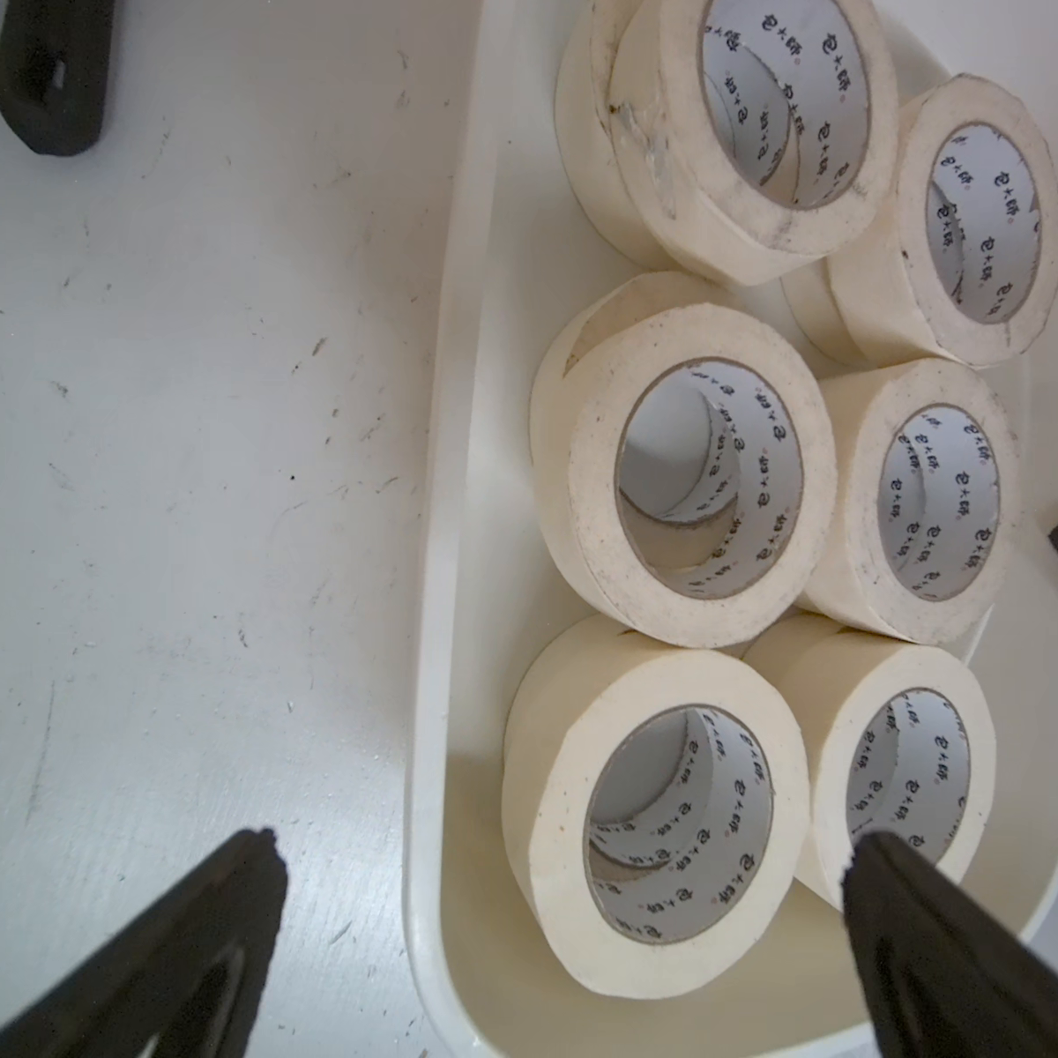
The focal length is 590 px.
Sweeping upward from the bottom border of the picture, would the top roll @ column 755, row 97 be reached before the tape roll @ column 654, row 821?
no

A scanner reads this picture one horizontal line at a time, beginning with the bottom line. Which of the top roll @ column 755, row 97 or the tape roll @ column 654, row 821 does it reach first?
the tape roll

